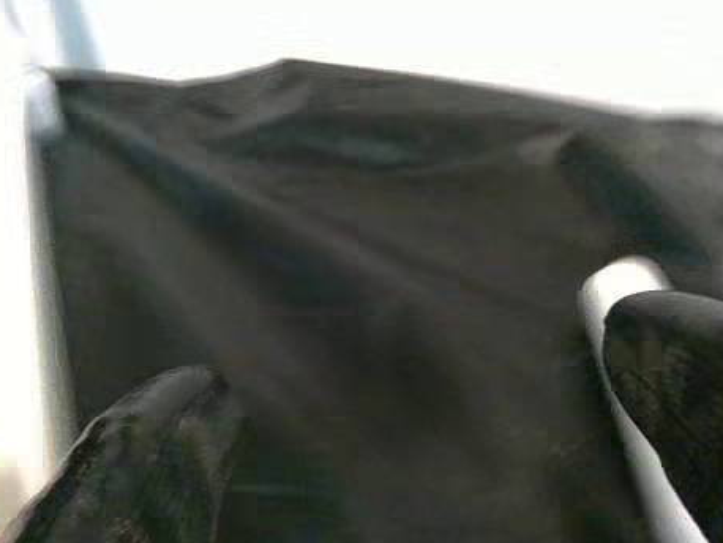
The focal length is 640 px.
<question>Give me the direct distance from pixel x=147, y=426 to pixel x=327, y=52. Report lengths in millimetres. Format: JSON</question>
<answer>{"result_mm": 379}</answer>
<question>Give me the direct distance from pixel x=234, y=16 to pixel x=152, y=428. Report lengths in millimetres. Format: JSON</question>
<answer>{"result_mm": 398}</answer>
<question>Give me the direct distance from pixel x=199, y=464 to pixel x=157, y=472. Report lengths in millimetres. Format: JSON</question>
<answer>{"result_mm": 10}</answer>
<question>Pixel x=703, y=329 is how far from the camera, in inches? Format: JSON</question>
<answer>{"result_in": 3.1}</answer>
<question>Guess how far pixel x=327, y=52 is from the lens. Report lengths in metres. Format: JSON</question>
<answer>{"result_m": 0.416}</answer>
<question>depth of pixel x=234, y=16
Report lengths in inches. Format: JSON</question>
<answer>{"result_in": 16.6}</answer>
